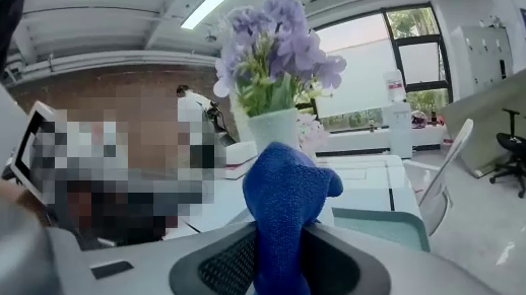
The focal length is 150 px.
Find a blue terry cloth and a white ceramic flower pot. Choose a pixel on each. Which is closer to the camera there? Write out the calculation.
Blue terry cloth: at (284, 188), depth ≈ 9.2 cm
White ceramic flower pot: at (269, 127), depth ≈ 15.2 cm
Depths: 9.2 < 15.2
Closer to the camera: blue terry cloth
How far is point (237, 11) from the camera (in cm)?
9.8
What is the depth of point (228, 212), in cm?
36.9
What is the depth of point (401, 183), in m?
0.308
